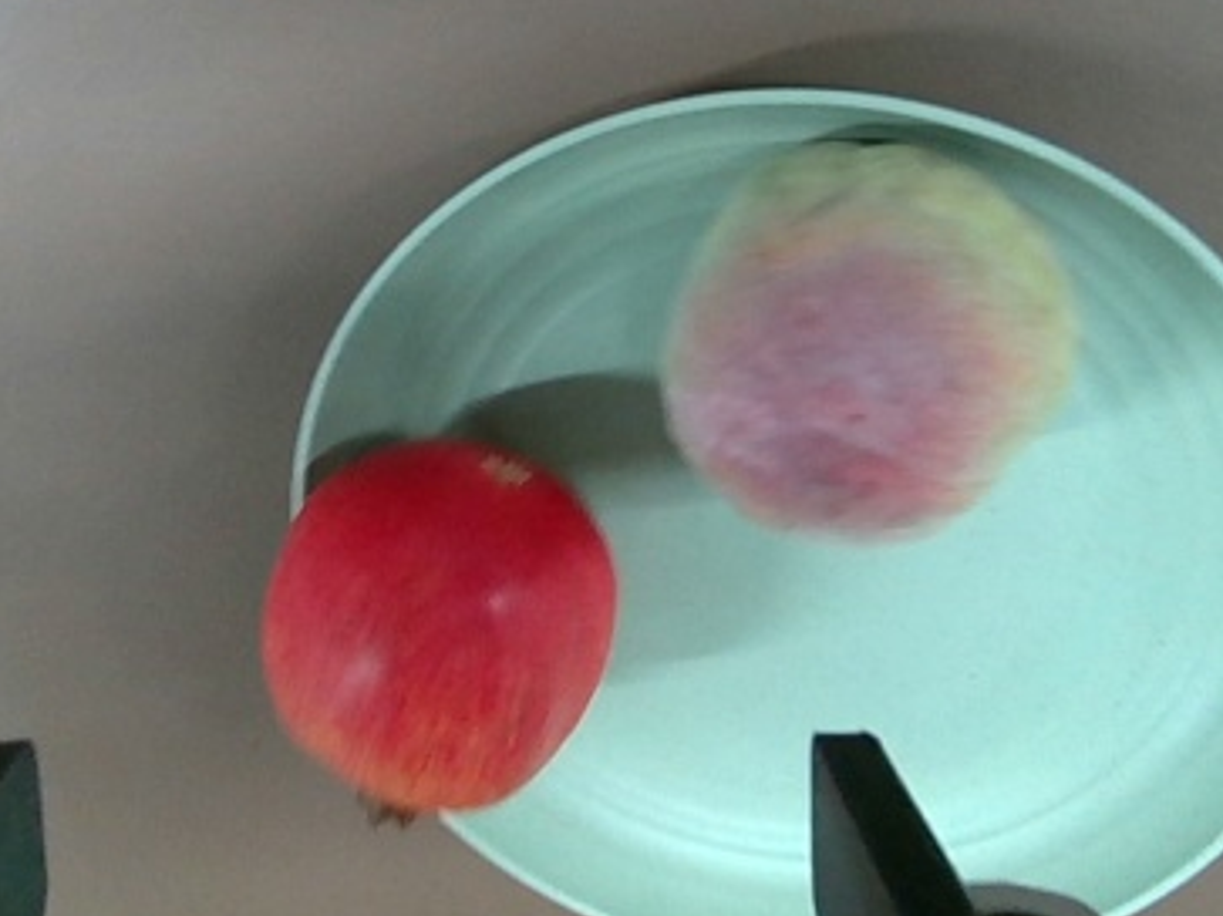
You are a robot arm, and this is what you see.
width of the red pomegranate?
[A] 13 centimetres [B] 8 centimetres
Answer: B
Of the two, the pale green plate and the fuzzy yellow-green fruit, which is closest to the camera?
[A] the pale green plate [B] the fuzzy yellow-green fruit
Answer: B
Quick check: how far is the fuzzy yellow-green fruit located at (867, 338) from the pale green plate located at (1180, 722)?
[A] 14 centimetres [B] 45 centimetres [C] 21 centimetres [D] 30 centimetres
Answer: A
